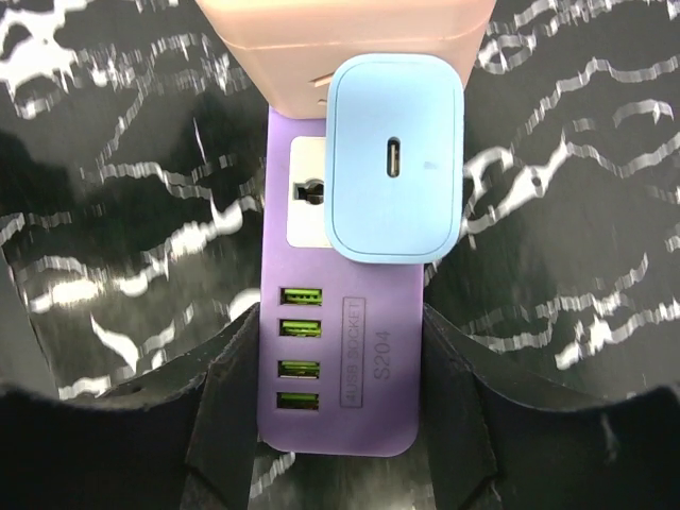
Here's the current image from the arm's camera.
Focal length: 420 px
1. Suppose the purple socket strip and the peach plug at <340, 38> traded spots. Would the purple socket strip then be farther from the camera than the peach plug at <340, 38>?
no
2. In a depth image where larger numbers mean farther from the camera, which would have the smaller value, the peach plug at <340, 38> or the purple socket strip?
the peach plug
